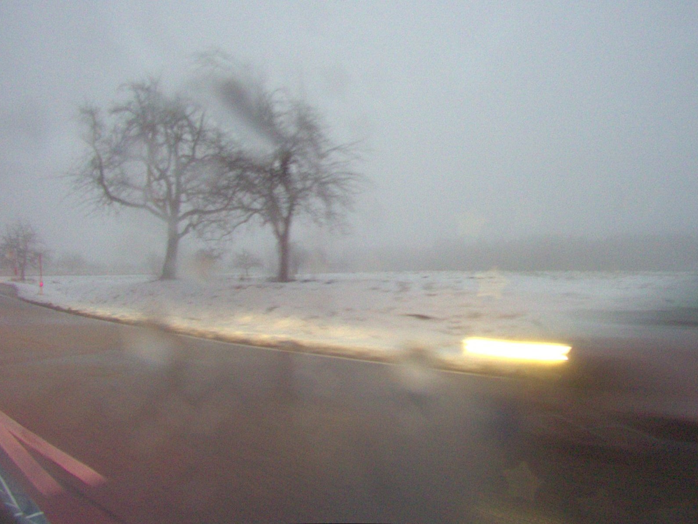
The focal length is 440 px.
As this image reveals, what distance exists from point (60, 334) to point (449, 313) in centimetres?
947

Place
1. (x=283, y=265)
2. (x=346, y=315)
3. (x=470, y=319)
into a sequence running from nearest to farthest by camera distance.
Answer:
(x=470, y=319) → (x=346, y=315) → (x=283, y=265)

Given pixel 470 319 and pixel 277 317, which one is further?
pixel 277 317

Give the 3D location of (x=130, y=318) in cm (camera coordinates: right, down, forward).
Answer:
(-679, 172, 1346)

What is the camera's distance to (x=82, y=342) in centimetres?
946

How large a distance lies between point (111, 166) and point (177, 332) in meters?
10.4

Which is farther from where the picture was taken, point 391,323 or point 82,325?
point 82,325

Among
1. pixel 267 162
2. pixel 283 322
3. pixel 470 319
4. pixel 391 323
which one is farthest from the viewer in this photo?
pixel 283 322

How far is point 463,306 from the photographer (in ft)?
32.9

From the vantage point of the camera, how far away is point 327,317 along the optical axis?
1170 centimetres

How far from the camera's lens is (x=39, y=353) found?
8172 millimetres

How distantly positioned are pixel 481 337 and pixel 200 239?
11006 millimetres

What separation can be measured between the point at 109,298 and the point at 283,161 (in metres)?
23.0

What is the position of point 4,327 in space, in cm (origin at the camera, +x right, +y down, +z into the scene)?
(-990, 182, 1241)

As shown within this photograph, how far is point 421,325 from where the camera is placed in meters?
10.0

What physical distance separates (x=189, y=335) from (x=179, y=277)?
1322 cm

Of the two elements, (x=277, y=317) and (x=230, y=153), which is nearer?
(x=230, y=153)

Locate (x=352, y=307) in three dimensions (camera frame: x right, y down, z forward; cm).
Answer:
(10, 117, 1156)

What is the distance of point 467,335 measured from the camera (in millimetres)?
9201

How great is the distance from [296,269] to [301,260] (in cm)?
40

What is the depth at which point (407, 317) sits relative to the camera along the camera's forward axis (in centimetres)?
1041

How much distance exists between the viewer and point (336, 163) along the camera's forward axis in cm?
213

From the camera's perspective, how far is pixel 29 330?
11.7m
